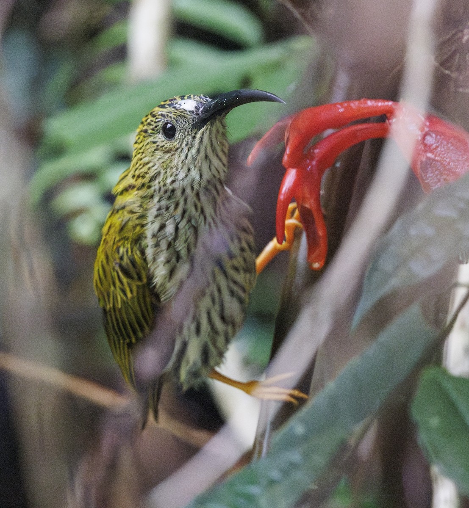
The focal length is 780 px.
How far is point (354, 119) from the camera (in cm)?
27.2
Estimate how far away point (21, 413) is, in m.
0.36
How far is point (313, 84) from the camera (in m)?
0.30
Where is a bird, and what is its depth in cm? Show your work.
Position in the image: (180, 249)
Endpoints: (154, 416), (187, 96)
Span in pixels = sqrt((187 - 154)^2 + (416 - 96)^2) = 322 px
Real span ≈ 12.5 cm
Distance from the camera = focal length * real span / span in pixels = 780 * 12.5 / 322 = 30.3 cm
